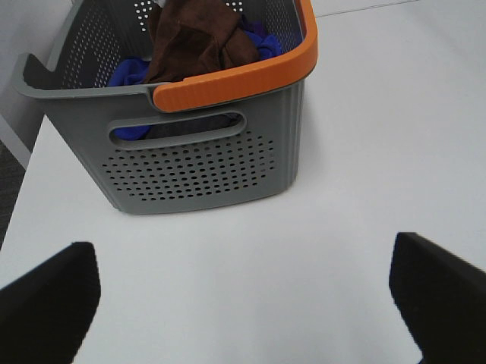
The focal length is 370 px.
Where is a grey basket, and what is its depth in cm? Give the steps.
Pixel: (244, 162)
Opposite edges: (49, 61), (289, 185)
Span in pixels = sqrt((289 - 49)**2 + (185 - 61)**2) = 270 px
Real span ~ 28.9 cm
Distance from the camera = focal length * real span / span in pixels = 370 * 28.9 / 270 = 39.6 cm
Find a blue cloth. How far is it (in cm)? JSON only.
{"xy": [130, 72], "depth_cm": 57.2}
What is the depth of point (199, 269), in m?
0.393
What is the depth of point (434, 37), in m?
0.626
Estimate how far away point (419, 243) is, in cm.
10.7
